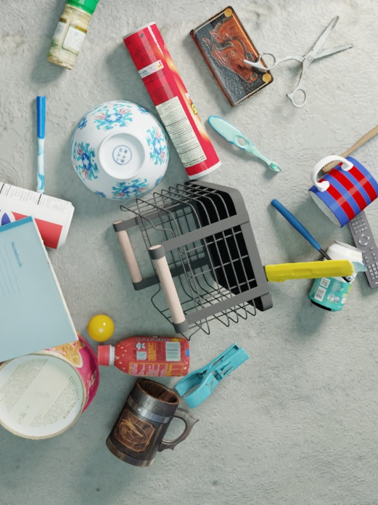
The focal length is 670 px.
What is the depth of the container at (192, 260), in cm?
89.3
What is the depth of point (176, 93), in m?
0.905
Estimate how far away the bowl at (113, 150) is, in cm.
92.6
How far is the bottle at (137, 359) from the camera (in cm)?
100.7
